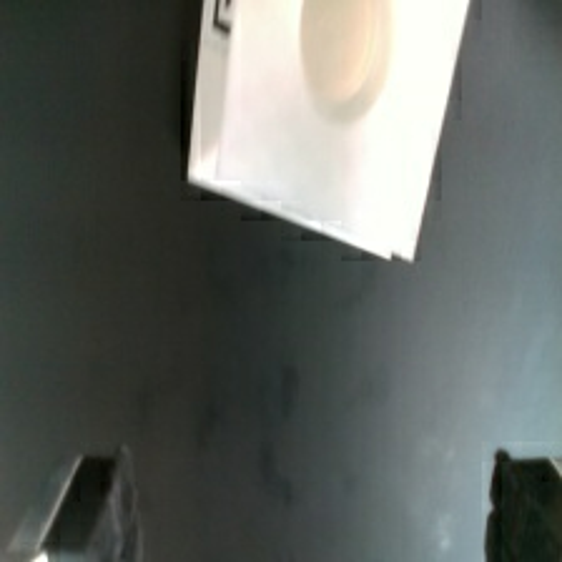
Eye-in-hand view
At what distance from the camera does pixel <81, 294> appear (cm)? It's 17.5 centimetres away.
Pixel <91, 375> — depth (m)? 0.182 metres from the camera.
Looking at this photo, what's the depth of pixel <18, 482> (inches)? That's 7.5 inches.
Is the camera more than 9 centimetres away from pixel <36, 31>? yes
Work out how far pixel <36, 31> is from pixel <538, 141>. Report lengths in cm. Looks like 20.8 centimetres.
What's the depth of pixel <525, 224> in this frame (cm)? Approximately 17.8 centimetres.
